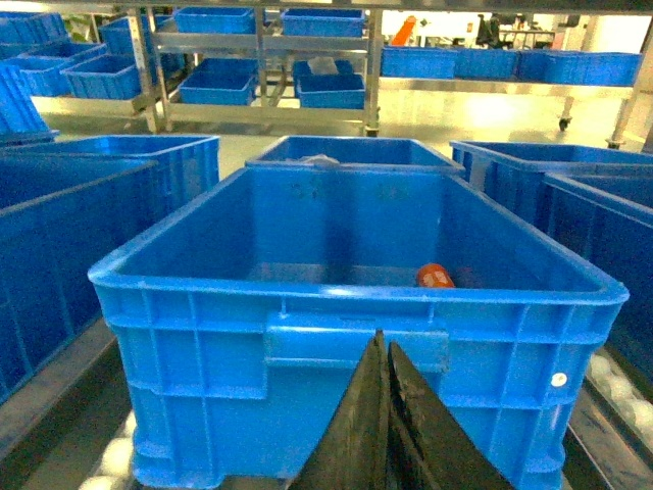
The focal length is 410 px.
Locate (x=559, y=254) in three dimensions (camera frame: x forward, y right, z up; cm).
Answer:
(29.8, 16.5, -0.1)

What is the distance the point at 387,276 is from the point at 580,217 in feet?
0.914

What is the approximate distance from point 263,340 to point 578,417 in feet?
0.979

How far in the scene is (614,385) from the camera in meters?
0.424

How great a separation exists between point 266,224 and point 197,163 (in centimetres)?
37.2

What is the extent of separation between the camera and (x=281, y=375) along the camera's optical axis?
0.809 ft

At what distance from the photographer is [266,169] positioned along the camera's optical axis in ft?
2.021

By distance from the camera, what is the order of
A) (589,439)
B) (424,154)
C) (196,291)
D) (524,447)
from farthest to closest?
(424,154) > (589,439) > (524,447) > (196,291)

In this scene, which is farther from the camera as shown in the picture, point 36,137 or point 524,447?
point 36,137

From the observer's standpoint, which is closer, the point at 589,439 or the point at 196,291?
the point at 196,291

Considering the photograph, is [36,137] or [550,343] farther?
[36,137]

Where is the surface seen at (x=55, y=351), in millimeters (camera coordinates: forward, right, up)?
(422, -290, -102)

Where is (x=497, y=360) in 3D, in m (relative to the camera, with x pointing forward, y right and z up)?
(0.242, 0.097, -0.064)

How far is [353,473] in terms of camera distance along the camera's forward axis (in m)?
0.060

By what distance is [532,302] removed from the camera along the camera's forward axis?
0.723ft

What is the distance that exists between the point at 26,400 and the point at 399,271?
0.488m

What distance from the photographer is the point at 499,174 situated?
0.770 meters

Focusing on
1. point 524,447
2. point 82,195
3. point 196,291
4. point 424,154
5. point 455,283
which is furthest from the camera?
point 424,154

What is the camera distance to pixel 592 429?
1.146 ft

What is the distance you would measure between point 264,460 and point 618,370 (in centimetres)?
40.6

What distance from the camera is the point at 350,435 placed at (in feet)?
0.220

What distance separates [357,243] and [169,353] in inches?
17.18

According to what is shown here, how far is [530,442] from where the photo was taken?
0.262 meters
